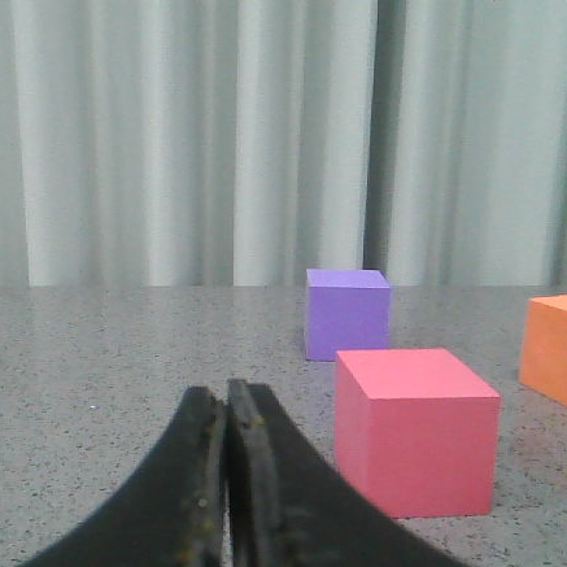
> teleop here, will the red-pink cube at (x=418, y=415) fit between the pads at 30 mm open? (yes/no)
no
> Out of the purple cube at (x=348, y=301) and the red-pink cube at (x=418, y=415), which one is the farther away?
the purple cube
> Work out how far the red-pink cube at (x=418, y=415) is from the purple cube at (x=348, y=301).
7.8 in
